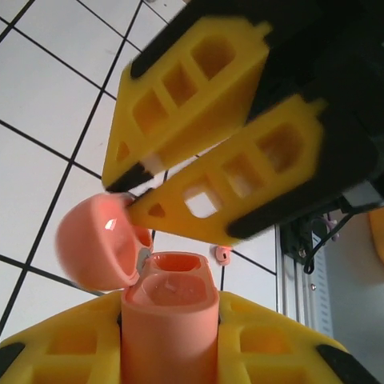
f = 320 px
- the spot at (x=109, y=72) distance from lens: 35 cm.
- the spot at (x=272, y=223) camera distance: 8 cm.
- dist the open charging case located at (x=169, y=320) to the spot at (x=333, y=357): 3 cm.
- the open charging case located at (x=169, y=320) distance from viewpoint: 6 cm.
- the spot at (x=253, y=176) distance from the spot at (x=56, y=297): 20 cm.
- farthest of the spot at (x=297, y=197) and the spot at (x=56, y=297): The spot at (x=56, y=297).
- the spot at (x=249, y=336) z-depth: 7 cm.
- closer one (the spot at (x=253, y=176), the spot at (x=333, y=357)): The spot at (x=333, y=357).
